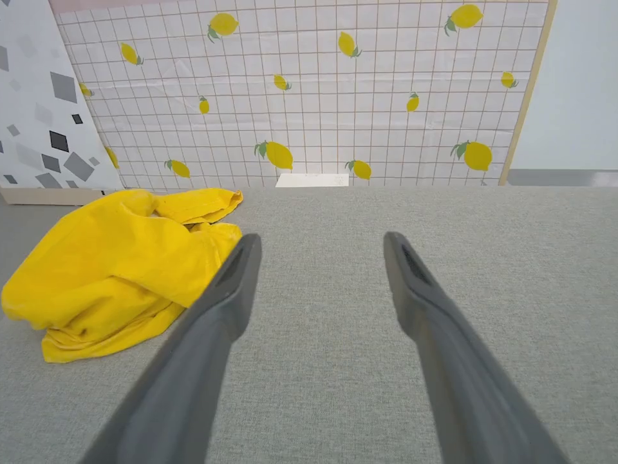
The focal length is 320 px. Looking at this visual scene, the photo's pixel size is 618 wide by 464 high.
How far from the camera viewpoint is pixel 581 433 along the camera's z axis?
0.19 meters

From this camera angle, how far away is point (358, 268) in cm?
30.8

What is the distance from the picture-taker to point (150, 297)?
0.25 meters

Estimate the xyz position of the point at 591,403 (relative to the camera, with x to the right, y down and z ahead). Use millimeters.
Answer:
(185, 113, 198)

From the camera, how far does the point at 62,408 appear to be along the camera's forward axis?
8.87 inches

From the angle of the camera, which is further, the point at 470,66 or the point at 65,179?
the point at 65,179

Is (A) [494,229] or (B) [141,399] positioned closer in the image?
(B) [141,399]

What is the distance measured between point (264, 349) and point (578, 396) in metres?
0.22

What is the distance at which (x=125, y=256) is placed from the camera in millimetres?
239

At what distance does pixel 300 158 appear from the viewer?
96.9 centimetres

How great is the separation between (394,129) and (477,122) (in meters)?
0.23

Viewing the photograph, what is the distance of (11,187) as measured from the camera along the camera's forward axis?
116.5 centimetres

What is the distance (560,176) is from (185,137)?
130.0cm

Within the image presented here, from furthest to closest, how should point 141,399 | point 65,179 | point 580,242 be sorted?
point 65,179 > point 580,242 > point 141,399

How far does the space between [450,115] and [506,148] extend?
19.9 cm

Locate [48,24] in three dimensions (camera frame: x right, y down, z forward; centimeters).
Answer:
(-70.8, -56.4, 80.0)

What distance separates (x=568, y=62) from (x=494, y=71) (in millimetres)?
341

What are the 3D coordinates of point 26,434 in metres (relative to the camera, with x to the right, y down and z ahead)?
(-0.198, 0.142, 0.212)

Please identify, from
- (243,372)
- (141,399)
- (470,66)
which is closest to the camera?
(141,399)

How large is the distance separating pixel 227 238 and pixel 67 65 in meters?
0.96

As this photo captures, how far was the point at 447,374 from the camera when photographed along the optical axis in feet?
0.21

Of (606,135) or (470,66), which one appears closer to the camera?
(470,66)

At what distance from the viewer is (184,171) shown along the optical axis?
1.04 m
